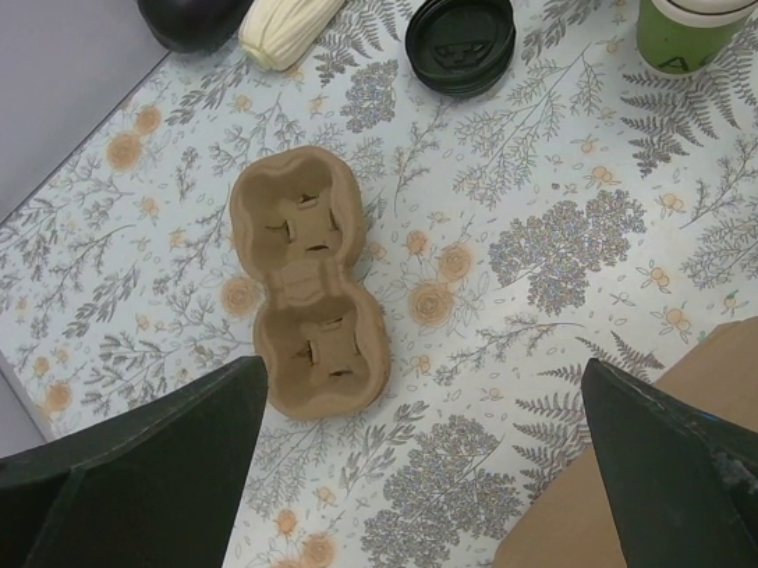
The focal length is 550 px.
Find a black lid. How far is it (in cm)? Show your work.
Location: (460, 35)
Edges: (406, 40), (514, 40)
Size in the image = 514 − 406 = 108 px
True size ≈ 9.3 cm
Distance = focal length × true size / size in the image = 550 × 9.3 / 108 = 47.4 cm
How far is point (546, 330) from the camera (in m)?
0.453
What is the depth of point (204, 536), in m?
0.111
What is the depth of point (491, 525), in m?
0.450
